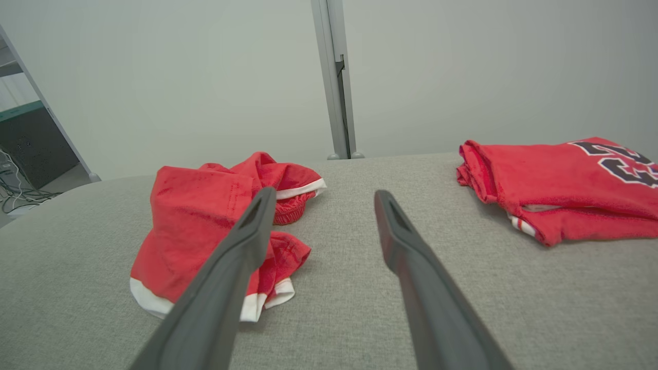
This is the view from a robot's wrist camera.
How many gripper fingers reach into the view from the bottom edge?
There are two gripper fingers.

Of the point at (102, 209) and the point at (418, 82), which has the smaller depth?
The point at (102, 209)

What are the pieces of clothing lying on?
A grey surface

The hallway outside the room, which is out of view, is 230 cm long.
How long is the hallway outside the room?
The hallway is 230 cm long.

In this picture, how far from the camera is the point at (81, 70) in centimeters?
Approximately 73.6 cm

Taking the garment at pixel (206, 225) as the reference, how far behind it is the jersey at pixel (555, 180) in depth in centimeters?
Approximately 4.4 cm

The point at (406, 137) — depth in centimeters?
Approximately 67.1 cm

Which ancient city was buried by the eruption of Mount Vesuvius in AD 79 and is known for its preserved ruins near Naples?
The city was Pompeii.

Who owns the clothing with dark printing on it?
Can't tell from the photo

